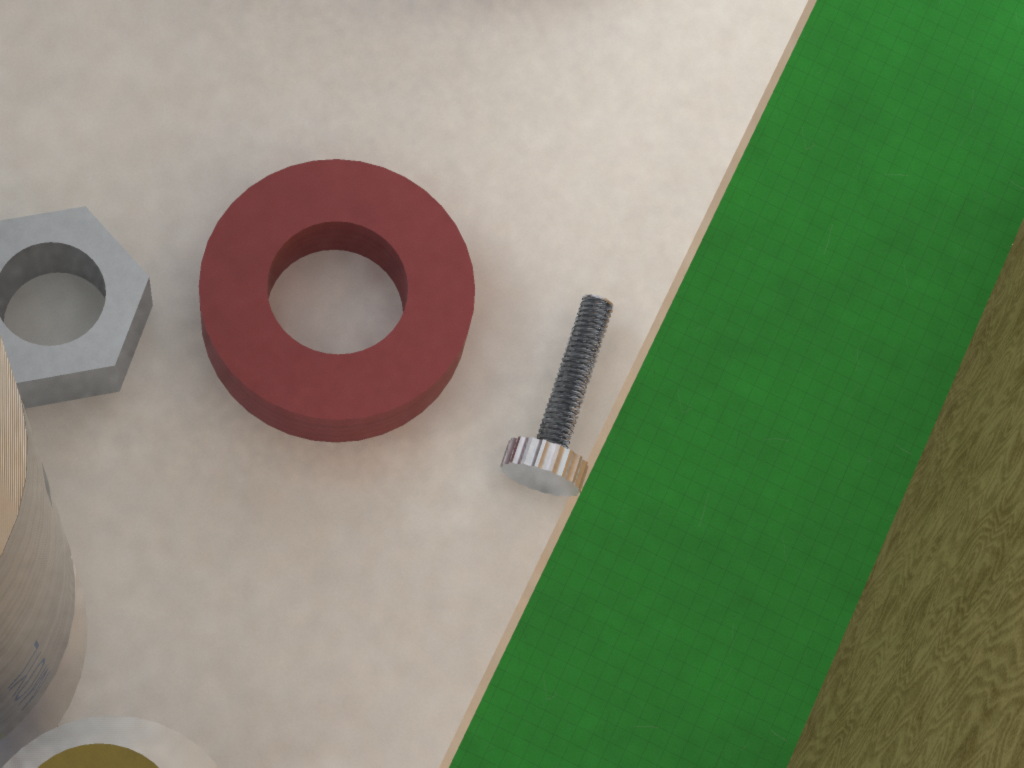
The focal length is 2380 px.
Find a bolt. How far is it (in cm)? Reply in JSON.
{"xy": [550, 446], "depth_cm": 53.5}
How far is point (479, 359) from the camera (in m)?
0.559
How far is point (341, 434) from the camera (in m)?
0.544
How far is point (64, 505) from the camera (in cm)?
53.9
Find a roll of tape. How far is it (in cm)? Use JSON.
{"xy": [363, 227], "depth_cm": 54.6}
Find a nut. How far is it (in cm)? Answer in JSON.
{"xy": [93, 262], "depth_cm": 53.7}
